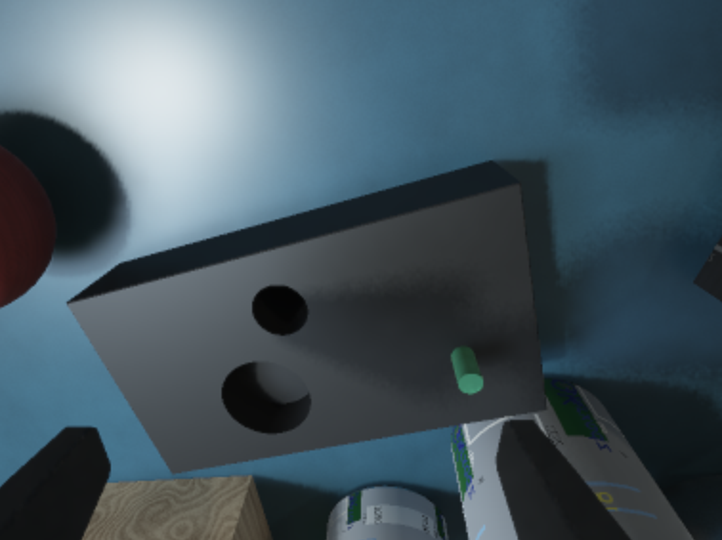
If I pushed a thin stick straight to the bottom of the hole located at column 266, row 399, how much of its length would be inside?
19 millimetres
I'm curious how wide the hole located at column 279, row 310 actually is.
20 millimetres
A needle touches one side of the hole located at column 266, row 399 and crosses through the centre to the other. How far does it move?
35 millimetres
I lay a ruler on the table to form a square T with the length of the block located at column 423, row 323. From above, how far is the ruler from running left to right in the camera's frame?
70°
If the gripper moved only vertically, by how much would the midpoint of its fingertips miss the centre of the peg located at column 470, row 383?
50 millimetres
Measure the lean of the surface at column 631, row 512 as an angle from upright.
0°
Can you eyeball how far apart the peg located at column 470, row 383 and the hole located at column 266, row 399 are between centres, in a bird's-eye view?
76 millimetres
